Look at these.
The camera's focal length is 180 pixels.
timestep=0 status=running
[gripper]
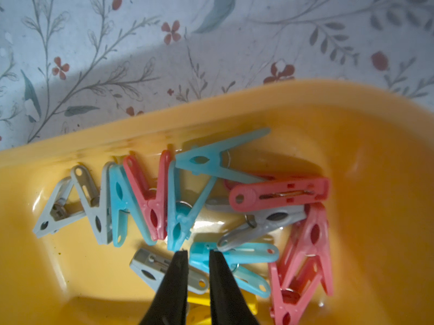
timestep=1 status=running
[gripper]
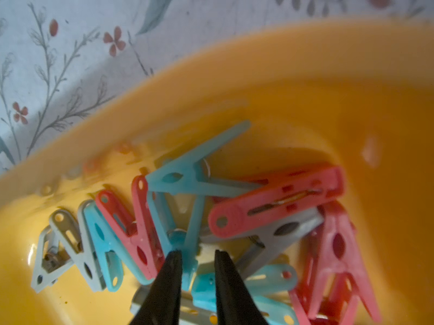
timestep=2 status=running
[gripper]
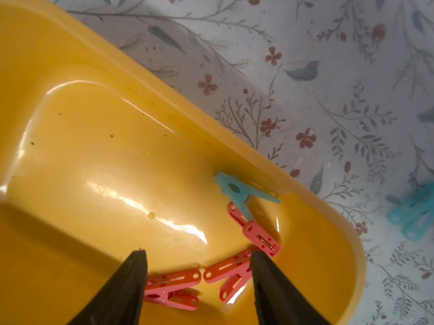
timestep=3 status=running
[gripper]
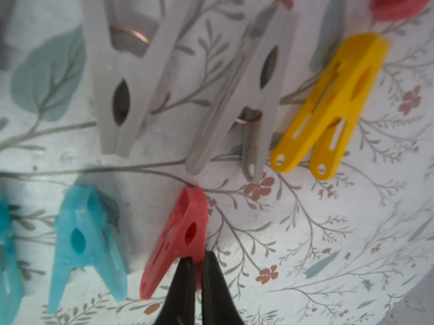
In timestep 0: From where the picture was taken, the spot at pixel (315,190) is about 0.105 m away.
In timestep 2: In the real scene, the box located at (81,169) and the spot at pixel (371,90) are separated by 0.246 m, point to point.
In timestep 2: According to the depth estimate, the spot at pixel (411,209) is 0.198 m from the camera.
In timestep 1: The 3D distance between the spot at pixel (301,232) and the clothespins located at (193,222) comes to 0.050 m.
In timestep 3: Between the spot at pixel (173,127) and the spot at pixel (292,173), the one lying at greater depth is the spot at pixel (292,173).
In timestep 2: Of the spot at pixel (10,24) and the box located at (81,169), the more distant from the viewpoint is the box located at (81,169).
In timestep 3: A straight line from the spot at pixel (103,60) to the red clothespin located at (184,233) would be 0.063 m long.
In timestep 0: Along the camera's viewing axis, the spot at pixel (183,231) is 0.119 m out.
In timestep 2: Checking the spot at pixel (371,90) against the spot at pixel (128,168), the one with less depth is the spot at pixel (128,168).
